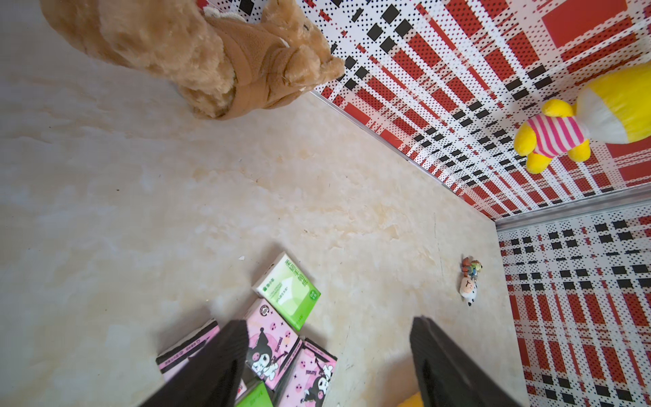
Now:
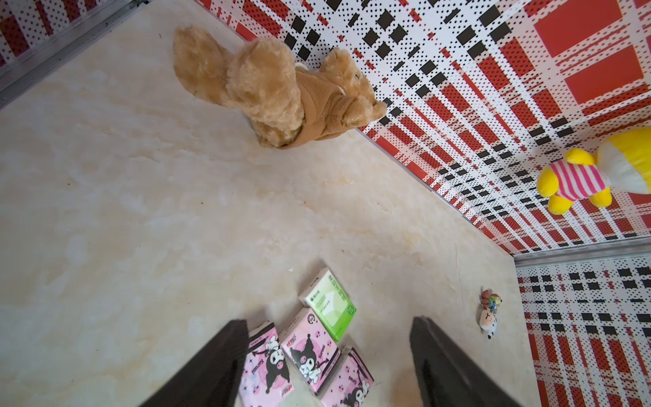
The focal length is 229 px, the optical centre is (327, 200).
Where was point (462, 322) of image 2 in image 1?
[442, 292]
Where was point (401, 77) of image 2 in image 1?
[362, 29]
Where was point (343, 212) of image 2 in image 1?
[305, 189]
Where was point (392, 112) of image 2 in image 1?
[357, 73]
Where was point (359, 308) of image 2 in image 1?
[325, 291]
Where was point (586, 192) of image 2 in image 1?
[565, 146]
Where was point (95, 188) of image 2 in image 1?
out of view
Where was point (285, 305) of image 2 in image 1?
[235, 298]
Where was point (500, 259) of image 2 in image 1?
[481, 225]
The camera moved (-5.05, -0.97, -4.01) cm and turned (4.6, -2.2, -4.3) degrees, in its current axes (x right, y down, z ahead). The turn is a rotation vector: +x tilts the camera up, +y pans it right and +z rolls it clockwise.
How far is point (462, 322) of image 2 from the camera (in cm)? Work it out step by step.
Match in image 1: (442, 292)
Lens distortion: small, but non-square pixels can throw off triangulation
Depth ≈ 52.0 cm
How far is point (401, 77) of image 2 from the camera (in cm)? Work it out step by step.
Match in image 1: (362, 29)
Lens distortion: small, but non-square pixels can throw off triangulation
Depth ≈ 44.7 cm
